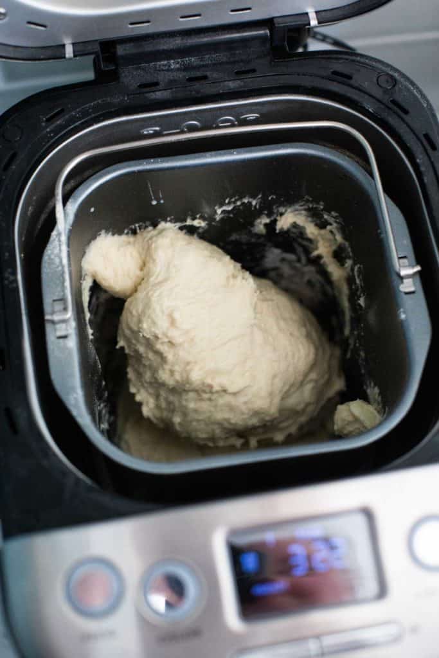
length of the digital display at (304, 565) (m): 0.056
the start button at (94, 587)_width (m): 0.023
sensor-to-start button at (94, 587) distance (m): 0.378
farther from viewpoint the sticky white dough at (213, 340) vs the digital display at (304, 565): sticky white dough
